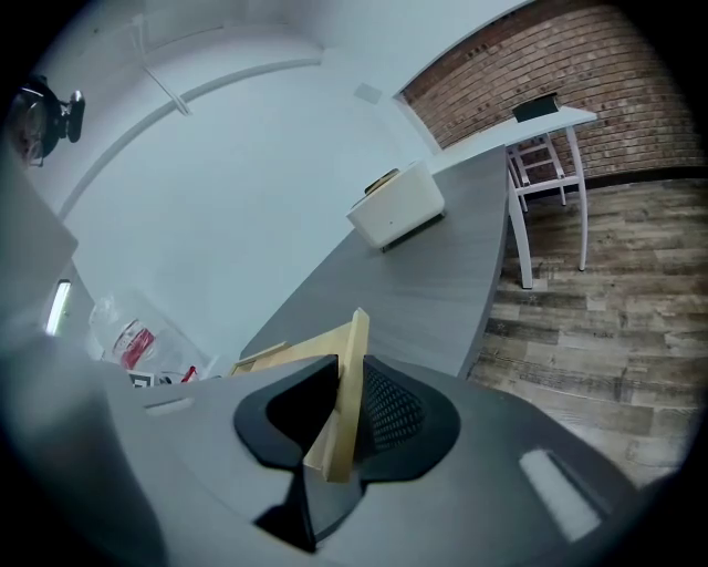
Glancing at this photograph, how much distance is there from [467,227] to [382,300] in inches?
7.57

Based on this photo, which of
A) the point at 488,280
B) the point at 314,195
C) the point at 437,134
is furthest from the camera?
the point at 437,134

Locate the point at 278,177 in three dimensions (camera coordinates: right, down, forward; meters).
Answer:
(-0.393, -0.534, 0.745)

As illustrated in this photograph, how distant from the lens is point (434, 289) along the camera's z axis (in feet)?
0.678

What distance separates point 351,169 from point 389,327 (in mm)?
1067

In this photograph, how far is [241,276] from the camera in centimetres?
68.1

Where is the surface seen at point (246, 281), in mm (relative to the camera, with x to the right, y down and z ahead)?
(-495, 6, 690)

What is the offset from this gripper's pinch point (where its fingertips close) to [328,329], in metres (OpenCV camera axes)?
(-0.044, 0.043, 0.211)

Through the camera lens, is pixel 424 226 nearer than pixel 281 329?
Yes

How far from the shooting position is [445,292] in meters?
0.190

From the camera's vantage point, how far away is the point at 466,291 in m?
0.168

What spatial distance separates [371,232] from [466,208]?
20.8 centimetres

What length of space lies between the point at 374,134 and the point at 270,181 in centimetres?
91.4

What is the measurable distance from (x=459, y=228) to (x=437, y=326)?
0.193 m

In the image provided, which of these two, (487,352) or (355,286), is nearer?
(355,286)

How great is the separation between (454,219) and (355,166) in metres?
0.941

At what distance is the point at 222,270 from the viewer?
2.092ft

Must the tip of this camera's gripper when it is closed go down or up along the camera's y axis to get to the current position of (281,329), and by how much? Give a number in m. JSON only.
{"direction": "down", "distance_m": 0.107}

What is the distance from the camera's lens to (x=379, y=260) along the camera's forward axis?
38.7 centimetres

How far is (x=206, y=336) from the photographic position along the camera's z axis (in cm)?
59.1

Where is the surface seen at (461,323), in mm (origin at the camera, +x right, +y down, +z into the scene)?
(107, 43, 146)

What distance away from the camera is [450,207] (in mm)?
331

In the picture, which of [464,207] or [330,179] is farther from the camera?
[330,179]

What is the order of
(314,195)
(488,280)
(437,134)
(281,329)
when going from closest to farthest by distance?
1. (488,280)
2. (281,329)
3. (314,195)
4. (437,134)

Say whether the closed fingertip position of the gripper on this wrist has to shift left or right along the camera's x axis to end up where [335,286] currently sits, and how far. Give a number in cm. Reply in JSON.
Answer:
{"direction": "left", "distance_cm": 4.3}

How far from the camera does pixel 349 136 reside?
0.941 meters

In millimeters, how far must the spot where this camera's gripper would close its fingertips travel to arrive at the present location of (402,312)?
132
